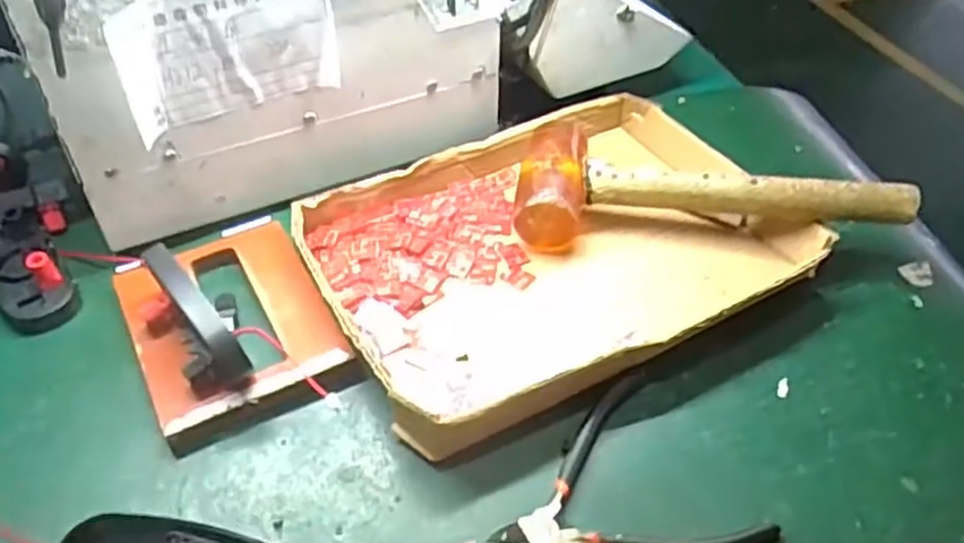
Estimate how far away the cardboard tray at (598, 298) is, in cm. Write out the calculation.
Edge pixels: (404, 440), (831, 229)
Physical span ≈ 34.3 cm
Span in the image = √((831 − 404)² + (440 − 229)²) = 476 px
Focal length ≈ 780 px
Distance from the camera = focal length × physical span / span in the image = 780 × 34.3 / 476 = 56.2 cm
